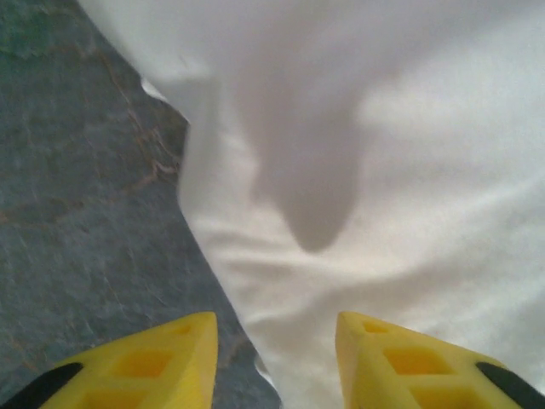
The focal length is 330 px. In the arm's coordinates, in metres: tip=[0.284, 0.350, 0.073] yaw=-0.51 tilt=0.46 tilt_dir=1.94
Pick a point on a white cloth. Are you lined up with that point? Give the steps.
White cloth: at (364, 170)
Spot straight below the gripper: (320, 264)
Error right in the image ≈ 0.016 m
Error up in the image ≈ 0.040 m
Image right, in the arm's axes = (cos(yaw), sin(yaw)) = (cos(-0.51), sin(-0.51)) = (0.873, -0.488)
Image up, in the arm's axes = (-sin(yaw), cos(yaw)) = (0.488, 0.873)
Move = error right × image right + error up × image up = 0.016 × (0.873, -0.488) + 0.040 × (0.488, 0.873) = (0.033, 0.027) m
Target = tip + move = (0.284, 0.350) + (0.033, 0.027) = (0.317, 0.377) m
Distance to move = √(0.033² + 0.027²) = 0.043 m
Lined up (within 0.02 m)? 0.043 ≥ 0.02, so no
